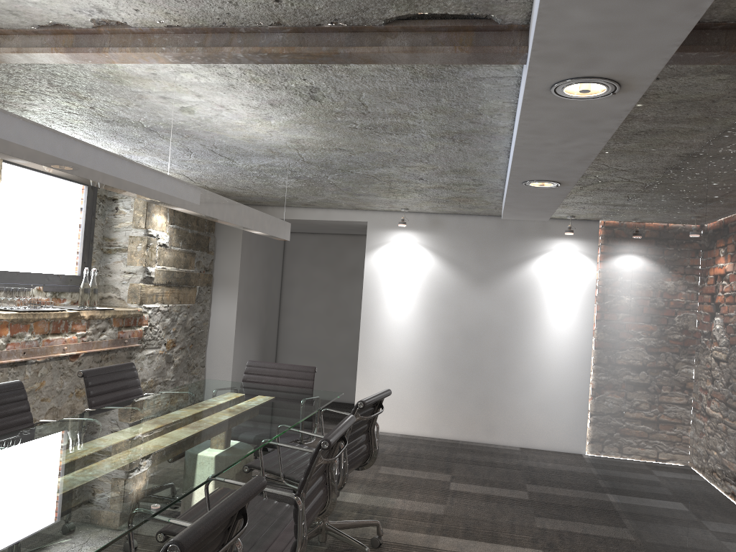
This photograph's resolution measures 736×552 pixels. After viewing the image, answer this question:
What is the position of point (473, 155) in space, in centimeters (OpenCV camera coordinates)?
(59, -68, 360)

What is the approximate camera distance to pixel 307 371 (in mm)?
4089

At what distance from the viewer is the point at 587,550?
11.5 feet

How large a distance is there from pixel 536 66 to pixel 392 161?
212 centimetres

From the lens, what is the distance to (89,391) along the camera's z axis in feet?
10.7

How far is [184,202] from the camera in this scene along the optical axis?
263 cm

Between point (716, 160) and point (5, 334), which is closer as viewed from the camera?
point (716, 160)

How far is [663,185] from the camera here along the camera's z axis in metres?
3.75

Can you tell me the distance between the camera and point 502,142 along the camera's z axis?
3.26 m

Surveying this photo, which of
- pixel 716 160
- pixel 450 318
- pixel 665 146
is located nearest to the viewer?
pixel 716 160

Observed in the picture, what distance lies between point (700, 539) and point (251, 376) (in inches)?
104

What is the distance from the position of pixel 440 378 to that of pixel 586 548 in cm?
265

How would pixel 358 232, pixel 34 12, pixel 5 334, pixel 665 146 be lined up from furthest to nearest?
pixel 358 232 → pixel 5 334 → pixel 665 146 → pixel 34 12

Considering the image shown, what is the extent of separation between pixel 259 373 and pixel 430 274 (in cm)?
249

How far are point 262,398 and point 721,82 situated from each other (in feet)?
8.59

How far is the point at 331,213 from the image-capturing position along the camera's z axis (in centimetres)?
635

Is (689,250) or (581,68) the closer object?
(581,68)

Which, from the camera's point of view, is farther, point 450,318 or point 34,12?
point 450,318

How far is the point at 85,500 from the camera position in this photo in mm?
1754

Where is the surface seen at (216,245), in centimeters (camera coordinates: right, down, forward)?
(-156, -31, 656)

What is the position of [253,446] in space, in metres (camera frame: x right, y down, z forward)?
(-0.44, 0.66, 2.47)

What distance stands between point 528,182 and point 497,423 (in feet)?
10.2

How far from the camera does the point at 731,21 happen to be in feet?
5.77
